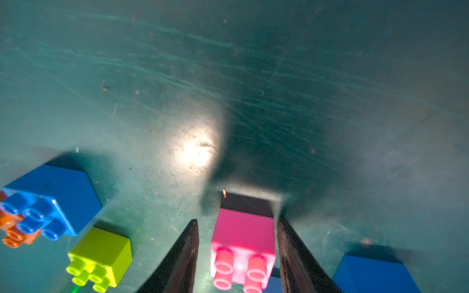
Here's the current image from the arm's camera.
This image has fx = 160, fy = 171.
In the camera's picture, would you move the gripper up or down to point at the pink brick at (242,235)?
Up.
